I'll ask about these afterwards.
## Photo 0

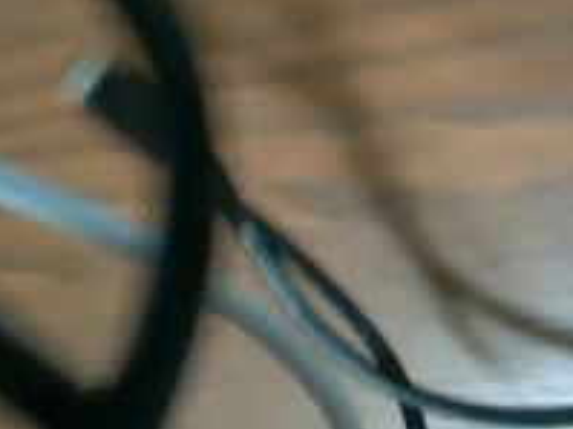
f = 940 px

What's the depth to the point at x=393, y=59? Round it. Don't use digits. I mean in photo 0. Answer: twenty-three centimetres
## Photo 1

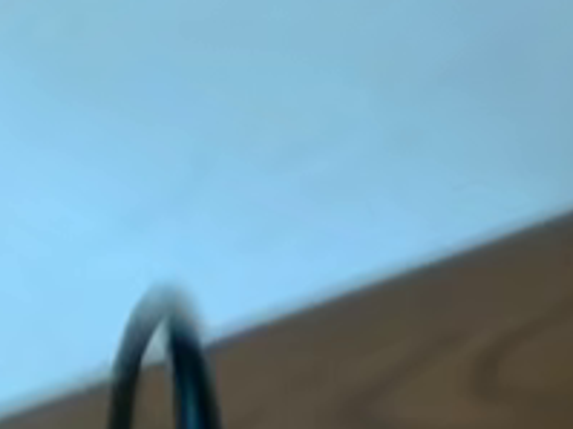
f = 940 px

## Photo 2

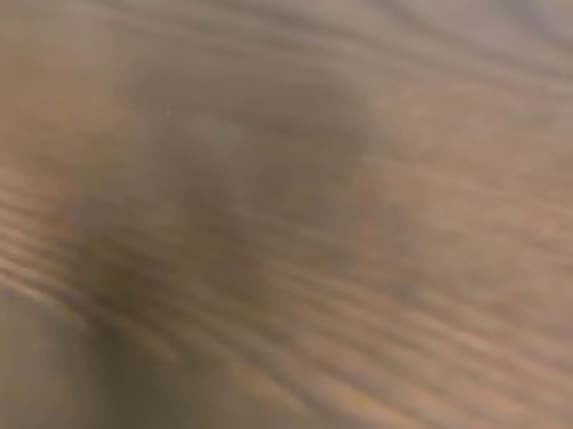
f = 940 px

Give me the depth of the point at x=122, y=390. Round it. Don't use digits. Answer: fifty centimetres
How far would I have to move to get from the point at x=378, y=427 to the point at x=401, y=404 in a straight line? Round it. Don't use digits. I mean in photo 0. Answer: one centimetre
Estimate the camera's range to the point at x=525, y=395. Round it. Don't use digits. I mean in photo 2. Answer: forty-four centimetres
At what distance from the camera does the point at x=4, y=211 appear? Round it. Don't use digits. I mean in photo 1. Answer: sixty-five centimetres
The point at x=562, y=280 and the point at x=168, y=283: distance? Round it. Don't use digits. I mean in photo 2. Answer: twenty centimetres
